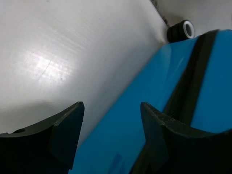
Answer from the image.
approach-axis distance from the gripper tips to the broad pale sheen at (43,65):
0.04 metres
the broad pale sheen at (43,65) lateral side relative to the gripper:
left
